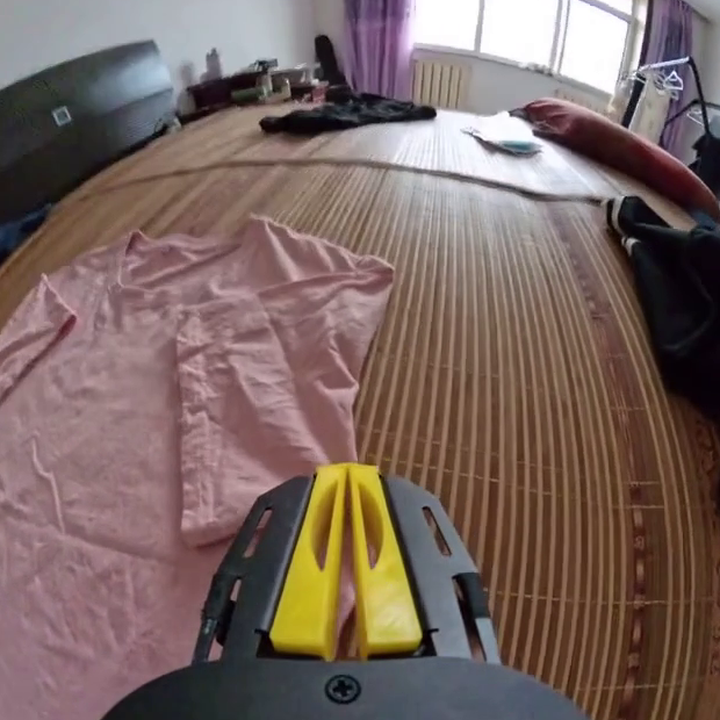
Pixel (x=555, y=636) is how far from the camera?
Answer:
Somewhere near 24.3 cm.
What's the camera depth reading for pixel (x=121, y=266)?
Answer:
It's about 66.3 cm away.
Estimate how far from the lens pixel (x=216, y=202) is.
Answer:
Depth: 85.3 cm.
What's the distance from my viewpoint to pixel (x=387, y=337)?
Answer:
That's 51.5 cm.
